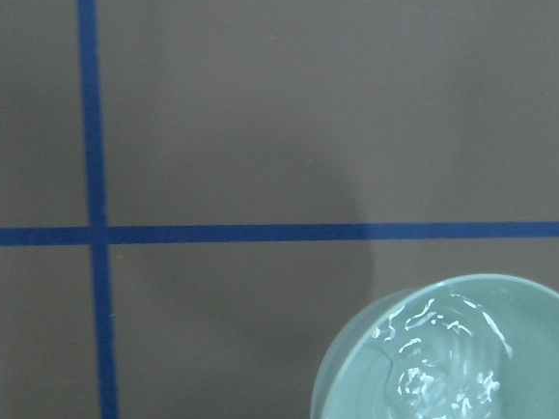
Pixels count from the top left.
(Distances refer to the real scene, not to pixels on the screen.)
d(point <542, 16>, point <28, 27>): 29.9 centimeters
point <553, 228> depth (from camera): 28.2 centimeters
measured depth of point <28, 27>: 24.1 centimeters
